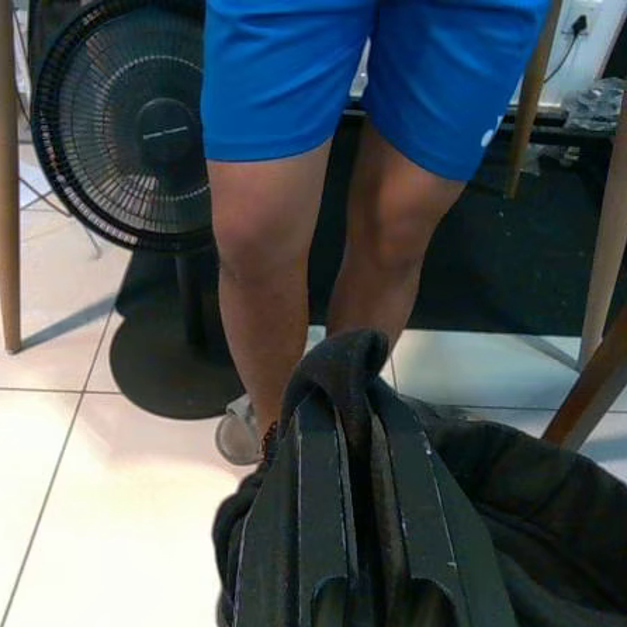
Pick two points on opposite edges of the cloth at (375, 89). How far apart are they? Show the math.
Physical span ≈ 28.2 cm
Edges: (203, 89), (513, 89)
Apparent span = 513 - 203 = 310 px
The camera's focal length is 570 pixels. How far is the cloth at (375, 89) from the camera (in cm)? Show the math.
Distance from the camera = focal length × physical span / apparent span = 570 × 28.2 / 310 = 51.9 cm
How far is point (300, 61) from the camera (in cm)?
46.8
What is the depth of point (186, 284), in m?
0.92
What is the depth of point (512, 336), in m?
1.11
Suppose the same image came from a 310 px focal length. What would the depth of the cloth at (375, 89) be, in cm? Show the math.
Distance from the camera = focal length × physical span / apparent span = 310 × 28.2 / 310 = 28.2 cm
